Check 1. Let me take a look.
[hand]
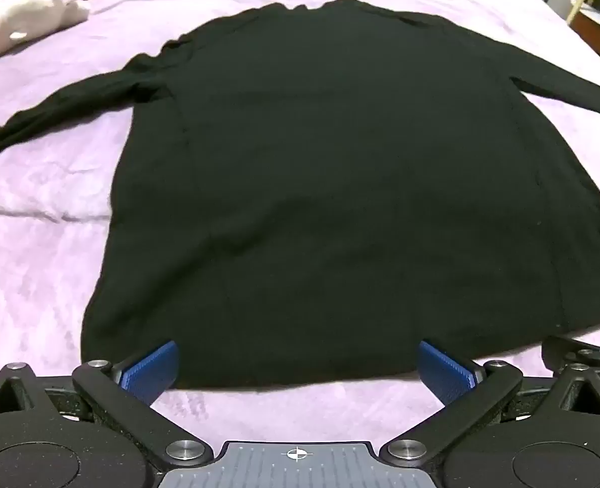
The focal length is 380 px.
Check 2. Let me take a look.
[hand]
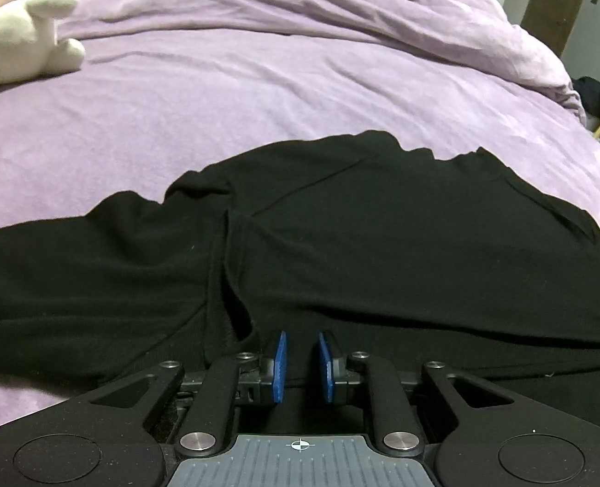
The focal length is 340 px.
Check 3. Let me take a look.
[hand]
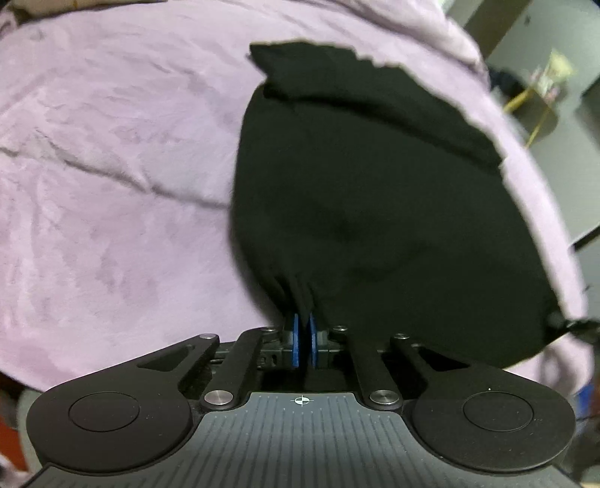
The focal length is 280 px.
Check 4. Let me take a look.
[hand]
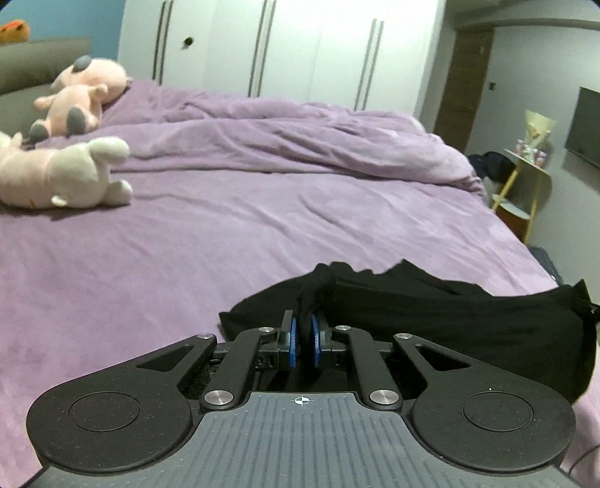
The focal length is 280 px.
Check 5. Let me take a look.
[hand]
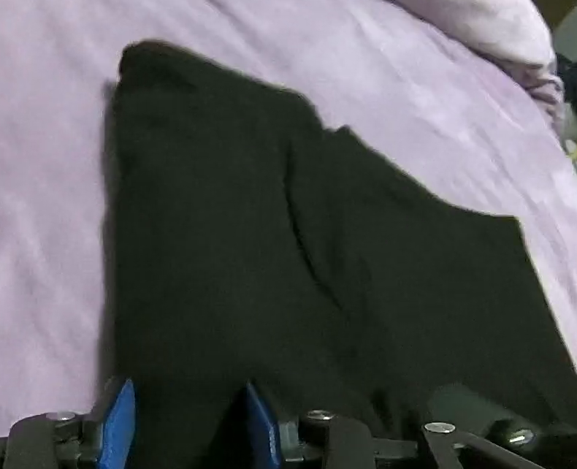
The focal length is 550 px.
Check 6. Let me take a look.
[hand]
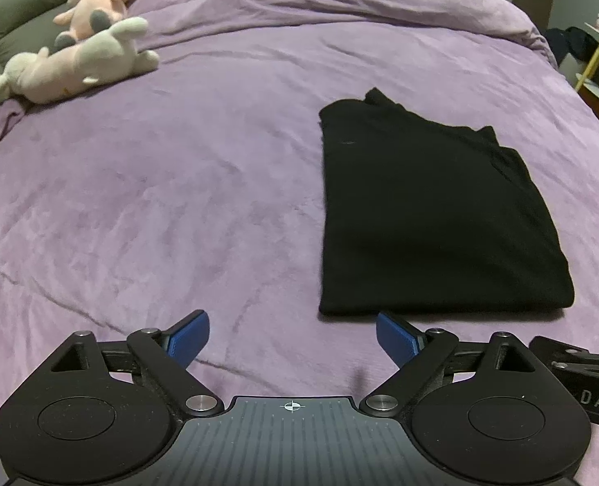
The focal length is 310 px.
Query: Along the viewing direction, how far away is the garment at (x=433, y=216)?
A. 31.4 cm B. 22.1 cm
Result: B. 22.1 cm
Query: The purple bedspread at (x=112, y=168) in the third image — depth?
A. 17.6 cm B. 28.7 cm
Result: A. 17.6 cm
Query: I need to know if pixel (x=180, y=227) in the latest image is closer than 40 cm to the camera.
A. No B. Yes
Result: B. Yes
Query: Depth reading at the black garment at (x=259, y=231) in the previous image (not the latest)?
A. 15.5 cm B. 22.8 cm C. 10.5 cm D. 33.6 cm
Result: B. 22.8 cm
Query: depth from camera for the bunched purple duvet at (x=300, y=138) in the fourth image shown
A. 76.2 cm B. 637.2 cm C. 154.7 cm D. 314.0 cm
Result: A. 76.2 cm
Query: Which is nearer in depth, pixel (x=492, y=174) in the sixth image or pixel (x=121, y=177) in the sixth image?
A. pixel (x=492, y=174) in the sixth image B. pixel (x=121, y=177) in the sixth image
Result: A. pixel (x=492, y=174) in the sixth image
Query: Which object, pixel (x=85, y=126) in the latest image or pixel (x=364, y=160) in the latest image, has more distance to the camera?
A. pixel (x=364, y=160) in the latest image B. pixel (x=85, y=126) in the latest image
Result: B. pixel (x=85, y=126) in the latest image
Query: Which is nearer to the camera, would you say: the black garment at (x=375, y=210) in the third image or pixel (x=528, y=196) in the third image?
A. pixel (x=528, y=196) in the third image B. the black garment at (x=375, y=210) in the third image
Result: B. the black garment at (x=375, y=210) in the third image
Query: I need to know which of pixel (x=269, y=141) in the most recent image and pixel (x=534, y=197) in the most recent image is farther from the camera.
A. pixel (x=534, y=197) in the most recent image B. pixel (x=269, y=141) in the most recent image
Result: B. pixel (x=269, y=141) in the most recent image
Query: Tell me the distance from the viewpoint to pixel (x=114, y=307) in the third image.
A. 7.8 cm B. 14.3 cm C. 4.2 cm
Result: B. 14.3 cm
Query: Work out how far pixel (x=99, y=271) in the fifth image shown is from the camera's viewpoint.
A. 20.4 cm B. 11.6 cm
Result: A. 20.4 cm
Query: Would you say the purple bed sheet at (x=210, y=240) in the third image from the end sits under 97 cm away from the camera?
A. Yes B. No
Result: A. Yes
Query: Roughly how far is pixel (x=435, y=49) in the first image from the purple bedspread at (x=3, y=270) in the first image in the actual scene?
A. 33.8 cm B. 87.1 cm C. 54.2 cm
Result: C. 54.2 cm
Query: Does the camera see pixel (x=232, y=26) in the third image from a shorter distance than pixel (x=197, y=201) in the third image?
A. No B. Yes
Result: A. No
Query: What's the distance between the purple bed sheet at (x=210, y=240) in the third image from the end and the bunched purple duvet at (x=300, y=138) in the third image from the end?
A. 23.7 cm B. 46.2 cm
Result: B. 46.2 cm
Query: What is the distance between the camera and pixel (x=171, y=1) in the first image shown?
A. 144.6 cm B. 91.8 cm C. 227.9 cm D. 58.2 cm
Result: D. 58.2 cm
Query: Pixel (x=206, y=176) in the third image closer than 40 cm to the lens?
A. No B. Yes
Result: B. Yes
